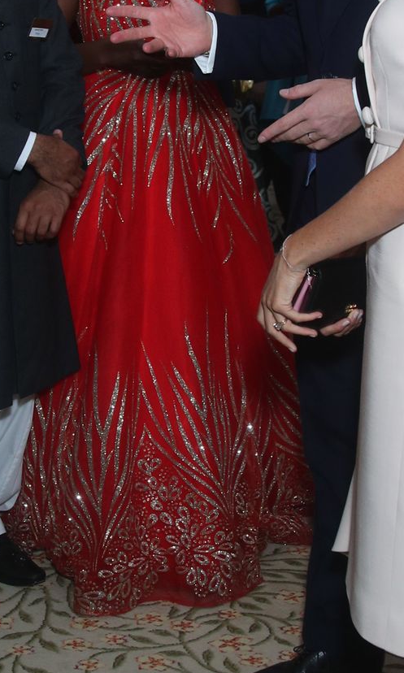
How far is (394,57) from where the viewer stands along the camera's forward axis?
6.28 feet

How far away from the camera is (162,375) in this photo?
335 cm

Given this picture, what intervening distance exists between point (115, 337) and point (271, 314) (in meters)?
1.36

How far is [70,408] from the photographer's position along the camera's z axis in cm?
339

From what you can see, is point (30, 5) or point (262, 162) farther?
point (262, 162)

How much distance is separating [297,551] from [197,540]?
479mm

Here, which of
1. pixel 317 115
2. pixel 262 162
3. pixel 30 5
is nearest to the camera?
pixel 317 115

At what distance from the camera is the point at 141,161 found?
3.42 m

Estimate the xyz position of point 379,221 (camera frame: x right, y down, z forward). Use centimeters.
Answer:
(26, -17, 187)

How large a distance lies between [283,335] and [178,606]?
1.39 m

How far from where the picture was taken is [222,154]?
3.54 metres

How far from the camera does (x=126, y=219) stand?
341 cm

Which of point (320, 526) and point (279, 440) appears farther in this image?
point (279, 440)

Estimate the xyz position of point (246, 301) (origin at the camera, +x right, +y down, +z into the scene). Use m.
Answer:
(0.12, -0.10, 3.51)

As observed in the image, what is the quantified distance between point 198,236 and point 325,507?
38.0 inches

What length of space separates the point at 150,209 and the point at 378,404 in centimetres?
154

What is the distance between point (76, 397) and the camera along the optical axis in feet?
11.1

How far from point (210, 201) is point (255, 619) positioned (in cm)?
109

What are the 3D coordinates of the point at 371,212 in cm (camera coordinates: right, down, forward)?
(24, -18, 187)

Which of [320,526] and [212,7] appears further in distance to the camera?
[212,7]

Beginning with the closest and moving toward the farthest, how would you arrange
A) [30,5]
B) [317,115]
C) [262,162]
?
[317,115] < [30,5] < [262,162]

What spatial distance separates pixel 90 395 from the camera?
336cm

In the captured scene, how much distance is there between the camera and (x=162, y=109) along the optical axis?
3447 mm
